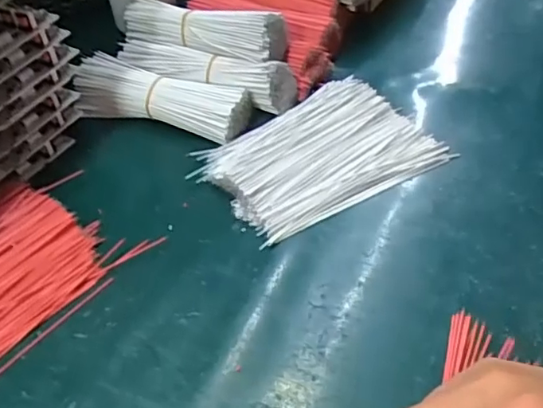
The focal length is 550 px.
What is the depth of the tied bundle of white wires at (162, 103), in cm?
44.8
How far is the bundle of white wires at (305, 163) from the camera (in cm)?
40.2
